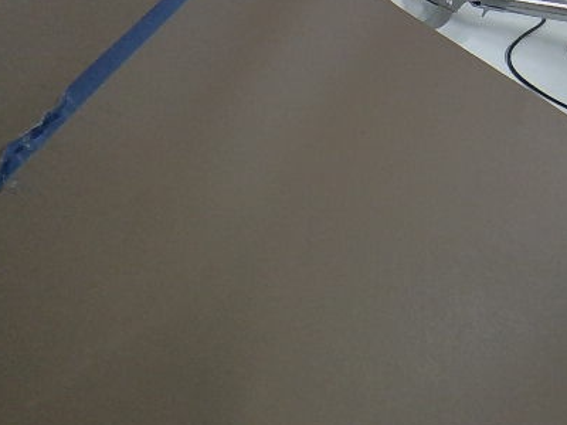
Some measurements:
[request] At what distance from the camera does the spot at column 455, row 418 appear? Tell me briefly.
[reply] Approximately 27.7 cm.
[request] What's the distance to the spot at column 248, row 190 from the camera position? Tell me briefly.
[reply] 30.7 cm from the camera.
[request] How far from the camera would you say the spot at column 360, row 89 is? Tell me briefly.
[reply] Depth: 37.3 cm.
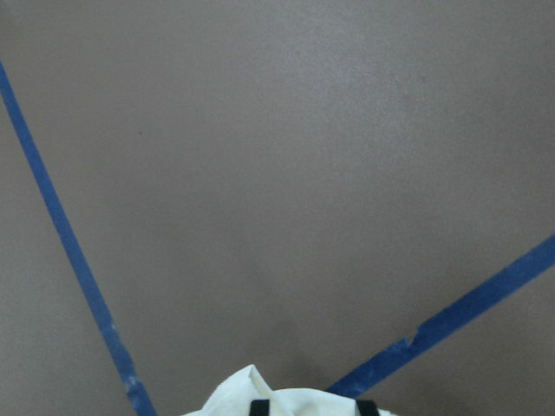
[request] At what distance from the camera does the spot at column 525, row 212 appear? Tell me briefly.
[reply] Approximately 17.7 cm.
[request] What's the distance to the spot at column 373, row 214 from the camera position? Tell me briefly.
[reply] 19.9 cm from the camera.
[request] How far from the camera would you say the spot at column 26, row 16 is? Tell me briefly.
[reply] Depth: 31.6 cm.
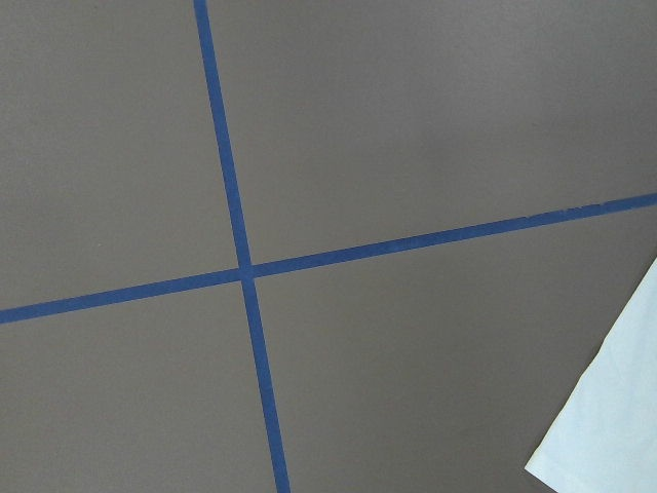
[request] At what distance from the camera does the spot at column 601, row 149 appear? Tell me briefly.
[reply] Approximately 40.4 cm.
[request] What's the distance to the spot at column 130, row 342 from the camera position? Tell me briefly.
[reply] 36.1 cm from the camera.
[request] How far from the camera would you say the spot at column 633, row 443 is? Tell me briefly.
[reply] Depth: 38.3 cm.
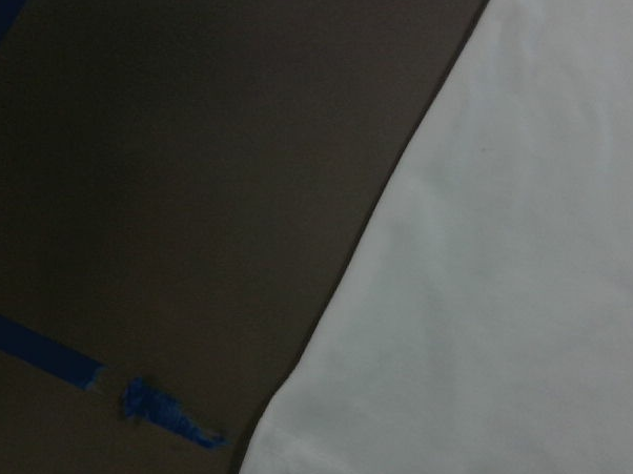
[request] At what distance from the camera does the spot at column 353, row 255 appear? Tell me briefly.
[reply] Approximately 17.5 cm.
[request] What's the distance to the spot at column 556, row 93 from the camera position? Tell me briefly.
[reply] 18.8 cm from the camera.
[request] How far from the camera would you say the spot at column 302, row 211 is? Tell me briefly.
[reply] Depth: 17.6 cm.
